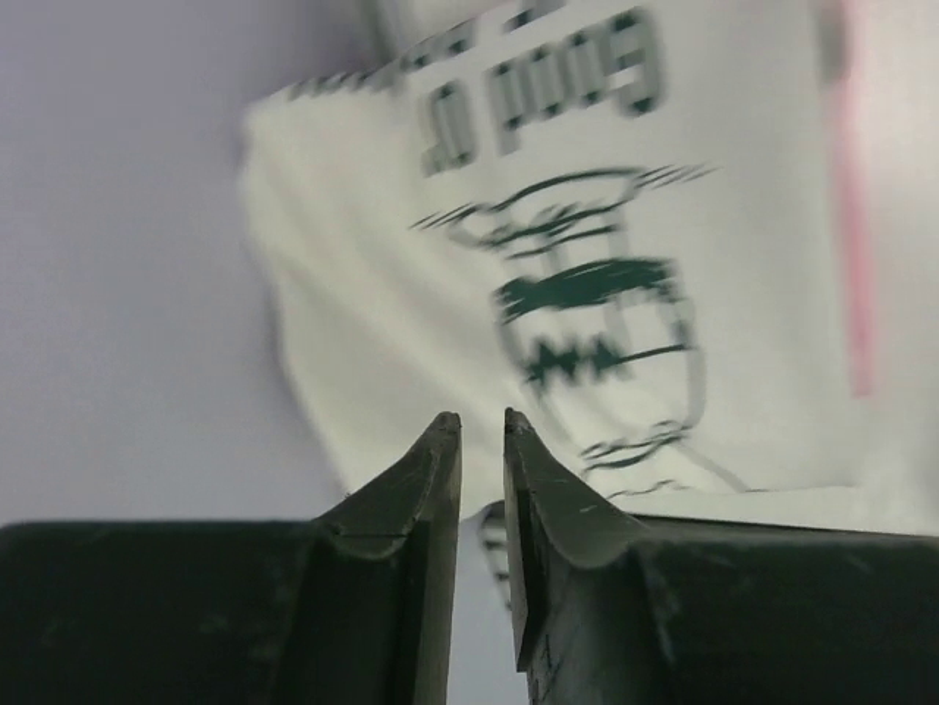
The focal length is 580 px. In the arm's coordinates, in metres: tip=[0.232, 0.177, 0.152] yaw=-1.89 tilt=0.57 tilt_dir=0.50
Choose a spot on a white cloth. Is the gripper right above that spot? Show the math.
White cloth: pixel (605, 257)
Where the gripper would land: (593, 286)
Error right in the picture ~ 0.003 m
Error up in the picture ~ 0.013 m
Picture right, in the arm's axes = (cos(yaw), sin(yaw)) = (cos(-1.89), sin(-1.89)) = (-0.314, -0.949)
Picture up, in the arm's axes = (-sin(yaw), cos(yaw)) = (0.949, -0.314)
Move = error right * picture right + error up * picture up = 0.003 * (-0.314, -0.949) + 0.013 * (0.949, -0.314) = (0.011, -0.007) m
New position = tip + move = (0.232, 0.177) + (0.011, -0.007) = (0.243, 0.170) m
Distance to move = sqrt(0.011**2 + (-0.007)**2) = 0.013 m
Lined up (within 0.02 m)? 0.013 < 0.02, so yes
